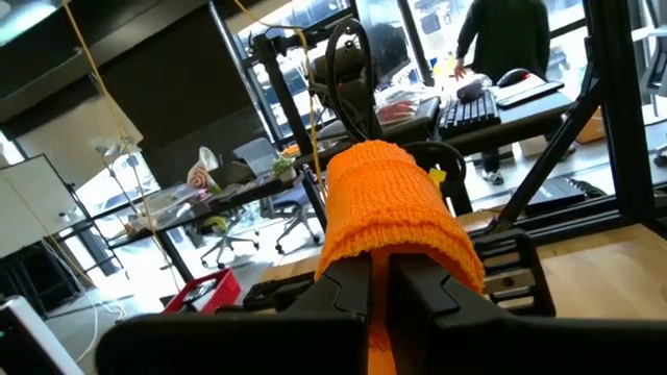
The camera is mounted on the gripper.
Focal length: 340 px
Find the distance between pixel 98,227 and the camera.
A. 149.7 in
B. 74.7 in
A.
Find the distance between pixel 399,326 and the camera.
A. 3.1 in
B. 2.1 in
A.
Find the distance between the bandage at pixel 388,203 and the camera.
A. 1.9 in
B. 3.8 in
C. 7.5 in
B.
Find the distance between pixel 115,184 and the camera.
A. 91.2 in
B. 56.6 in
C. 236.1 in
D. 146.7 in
D.
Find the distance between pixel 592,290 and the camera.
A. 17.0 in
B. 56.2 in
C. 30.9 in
A.
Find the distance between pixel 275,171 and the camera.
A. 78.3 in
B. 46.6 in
A.
